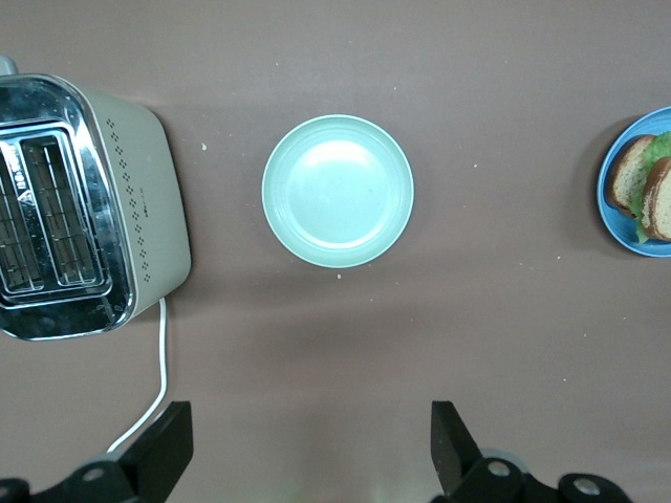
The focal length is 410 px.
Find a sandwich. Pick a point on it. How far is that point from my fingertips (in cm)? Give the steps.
Where the fingertips would meet: pixel (313, 409), depth ≈ 16.4 cm
Sandwich: pixel (649, 194), depth ≈ 48.4 cm
Ahead = object depth - fingertip depth = 48.4 - 16.4 = 32.0 cm
Right of the fingertips ≈ 38.4 cm
Down from the fingertips ≈ -13.6 cm
Distance = sqrt(ahead^2 + right^2 + down^2) = sqrt(32.0^2 + 38.4^2 + (-13.6)^2) = 51.8 cm
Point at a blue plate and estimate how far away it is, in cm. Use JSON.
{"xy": [627, 238], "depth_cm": 55.5}
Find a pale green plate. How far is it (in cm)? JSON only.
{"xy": [338, 191], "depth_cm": 54.5}
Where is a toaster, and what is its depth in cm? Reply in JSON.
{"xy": [74, 204], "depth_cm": 37.6}
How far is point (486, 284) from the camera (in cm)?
58.0
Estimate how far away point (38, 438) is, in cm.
62.7
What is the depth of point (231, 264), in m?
0.573
